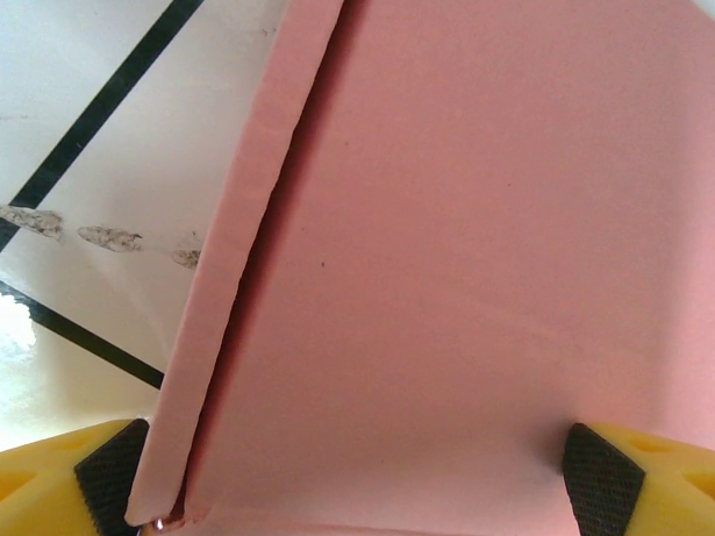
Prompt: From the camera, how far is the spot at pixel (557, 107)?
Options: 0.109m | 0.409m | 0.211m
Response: 0.109m

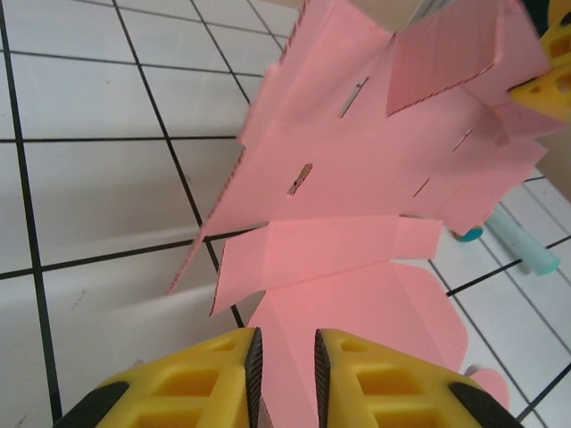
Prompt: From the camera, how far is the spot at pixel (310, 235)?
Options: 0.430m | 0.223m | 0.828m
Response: 0.223m

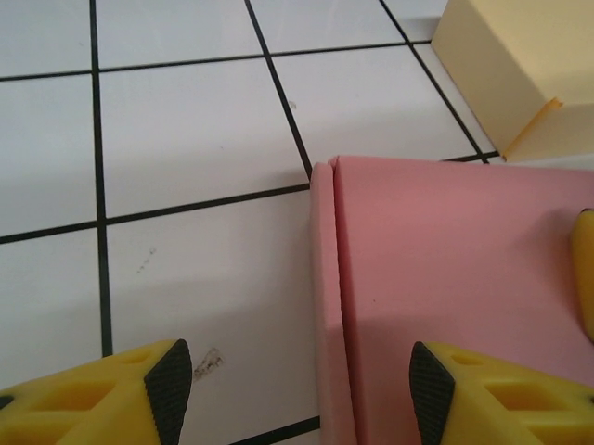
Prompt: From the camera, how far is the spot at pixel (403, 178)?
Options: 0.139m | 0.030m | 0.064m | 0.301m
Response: 0.139m

